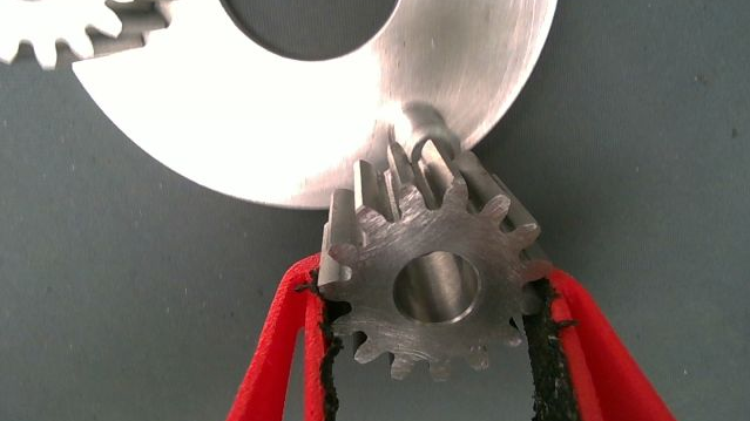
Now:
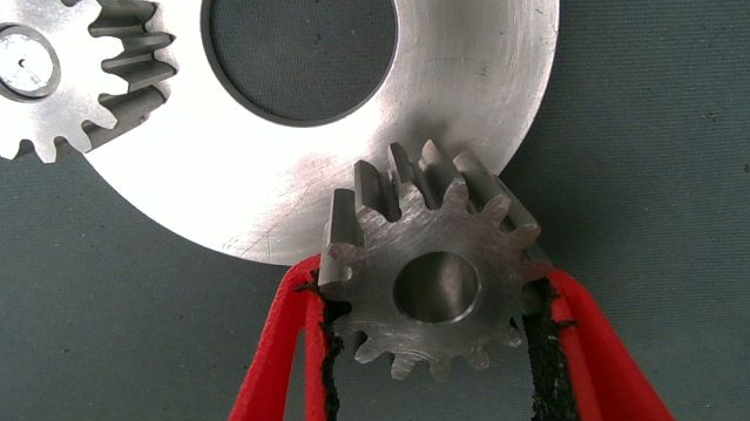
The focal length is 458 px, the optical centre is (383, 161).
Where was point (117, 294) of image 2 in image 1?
[105, 232]
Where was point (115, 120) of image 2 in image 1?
[120, 28]
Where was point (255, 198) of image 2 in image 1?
[253, 134]
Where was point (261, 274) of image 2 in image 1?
[253, 217]
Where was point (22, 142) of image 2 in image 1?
[22, 43]
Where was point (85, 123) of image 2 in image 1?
[88, 28]
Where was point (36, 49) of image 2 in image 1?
out of view
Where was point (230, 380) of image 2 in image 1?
[216, 328]
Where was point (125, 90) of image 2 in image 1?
out of view
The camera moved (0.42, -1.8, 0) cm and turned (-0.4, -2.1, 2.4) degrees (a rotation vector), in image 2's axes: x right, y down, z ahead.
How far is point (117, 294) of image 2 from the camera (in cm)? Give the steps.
Same point in image 1: (105, 232)
Lens distortion: small
Corrected for the turn = (105, 232) rotated by (0.4, 2.1, -2.4) degrees = (131, 238)
Parallax in y = 238 − 294 = -56 px
Pixels from centre = 238 − 161 = 77 px
Depth = (focal length × move down − pixels from centre × move ahead) ÷ parallax = (458 × (-1.8) − 77 × 0) ÷ (-56) = (-824.4 − 0) ÷ (-56) = -824.4 ÷ (-56) = 14.7 cm
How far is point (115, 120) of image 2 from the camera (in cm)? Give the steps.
Same point in image 1: (120, 28)
Lens distortion: small
Corrected for the turn = (120, 28) rotated by (0.4, 2.1, -2.4) degrees = (136, 38)
Parallax in y = 38 − 120 = -82 px
Pixels from centre = 38 − 161 = -123 px
Depth = (focal length × move down − pixels from centre × move ahead) ÷ parallax = (458 × (-1.8) − (-123) × 0) ÷ (-82) = (-824.4 − 0) ÷ (-82) = -824.4 ÷ (-82) = 10.1 cm
